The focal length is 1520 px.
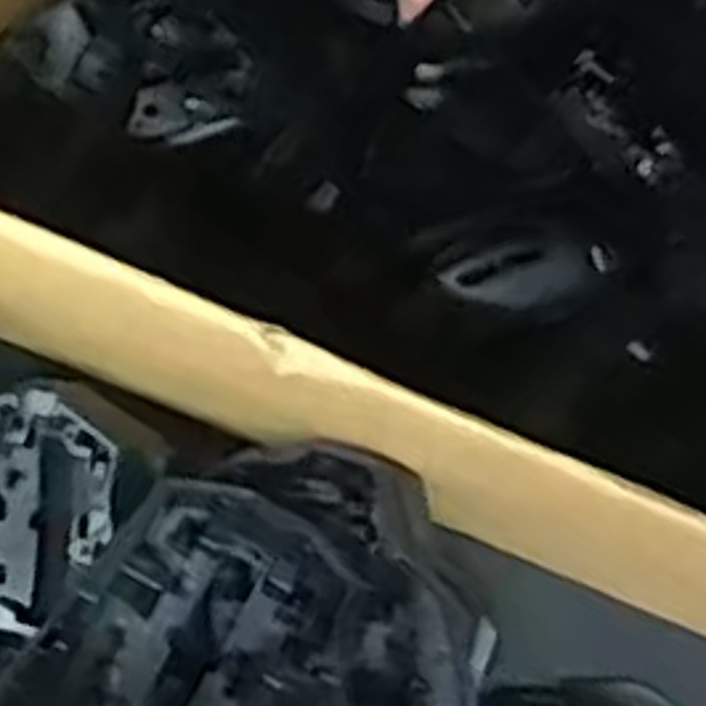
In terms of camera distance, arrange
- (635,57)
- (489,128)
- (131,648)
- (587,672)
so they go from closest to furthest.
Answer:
(131,648) < (587,672) < (635,57) < (489,128)

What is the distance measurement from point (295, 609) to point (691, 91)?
0.337m

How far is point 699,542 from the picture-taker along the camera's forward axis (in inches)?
13.95

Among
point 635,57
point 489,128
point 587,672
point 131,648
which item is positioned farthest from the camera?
point 489,128

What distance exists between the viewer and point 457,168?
0.683 meters

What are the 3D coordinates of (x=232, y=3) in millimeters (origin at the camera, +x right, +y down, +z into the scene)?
(-53, -153, 663)

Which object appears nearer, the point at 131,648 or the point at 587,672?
the point at 131,648

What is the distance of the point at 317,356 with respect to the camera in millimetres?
357

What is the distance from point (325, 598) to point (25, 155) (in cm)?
31.2

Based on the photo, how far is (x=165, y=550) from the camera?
0.356 m

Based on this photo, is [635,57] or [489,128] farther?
[489,128]

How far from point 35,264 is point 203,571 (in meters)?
0.085

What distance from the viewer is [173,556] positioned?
1.172ft

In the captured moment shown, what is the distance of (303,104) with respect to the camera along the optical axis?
0.669 metres

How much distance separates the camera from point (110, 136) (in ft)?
2.064

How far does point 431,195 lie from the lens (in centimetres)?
67.8

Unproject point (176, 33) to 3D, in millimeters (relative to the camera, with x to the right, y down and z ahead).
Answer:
(-76, -138, 648)

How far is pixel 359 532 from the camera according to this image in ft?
1.246

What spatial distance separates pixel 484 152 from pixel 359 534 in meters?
0.338

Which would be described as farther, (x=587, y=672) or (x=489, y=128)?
(x=489, y=128)

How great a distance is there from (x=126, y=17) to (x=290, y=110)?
0.272 feet

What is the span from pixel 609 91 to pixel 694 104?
37 mm

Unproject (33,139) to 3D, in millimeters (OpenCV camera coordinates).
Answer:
(-131, -87, 612)
